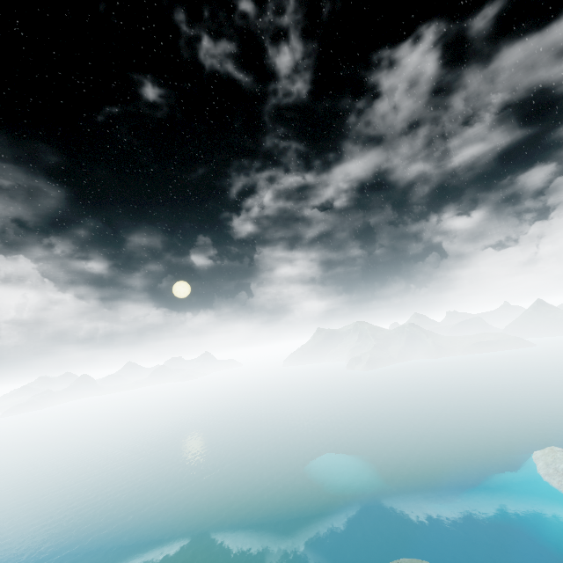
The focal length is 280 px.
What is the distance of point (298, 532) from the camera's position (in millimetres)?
69000

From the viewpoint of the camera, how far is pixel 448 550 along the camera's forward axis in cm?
5438

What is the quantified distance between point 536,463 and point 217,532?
83.2m

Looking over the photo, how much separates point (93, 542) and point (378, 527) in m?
73.9

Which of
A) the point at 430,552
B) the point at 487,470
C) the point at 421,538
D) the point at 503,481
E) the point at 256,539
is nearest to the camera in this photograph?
the point at 430,552

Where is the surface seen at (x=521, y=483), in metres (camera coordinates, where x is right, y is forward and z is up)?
(52.50, 61.66, -44.22)

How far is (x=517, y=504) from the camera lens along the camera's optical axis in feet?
188

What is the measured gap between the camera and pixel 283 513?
78250 millimetres

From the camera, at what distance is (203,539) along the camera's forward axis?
231 ft

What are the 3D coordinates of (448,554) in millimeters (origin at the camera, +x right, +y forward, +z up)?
(31552, 53281, -51699)

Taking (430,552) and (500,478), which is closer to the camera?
(430,552)

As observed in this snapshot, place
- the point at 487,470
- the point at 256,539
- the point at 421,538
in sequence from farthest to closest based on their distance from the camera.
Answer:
the point at 487,470
the point at 256,539
the point at 421,538

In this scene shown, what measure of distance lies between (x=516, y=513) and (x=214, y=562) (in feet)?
212

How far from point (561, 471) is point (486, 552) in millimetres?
24000

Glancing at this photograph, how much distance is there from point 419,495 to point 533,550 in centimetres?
2345

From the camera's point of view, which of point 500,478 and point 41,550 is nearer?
point 500,478

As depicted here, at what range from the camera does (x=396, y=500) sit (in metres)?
69.4

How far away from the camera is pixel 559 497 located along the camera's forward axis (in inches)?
2140

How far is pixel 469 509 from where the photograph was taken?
6019cm

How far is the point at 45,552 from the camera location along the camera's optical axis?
7569 cm

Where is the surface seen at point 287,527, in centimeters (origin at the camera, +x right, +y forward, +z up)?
(145, 7150, -6245)

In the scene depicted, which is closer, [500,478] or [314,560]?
[314,560]

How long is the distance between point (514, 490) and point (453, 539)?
58.0ft
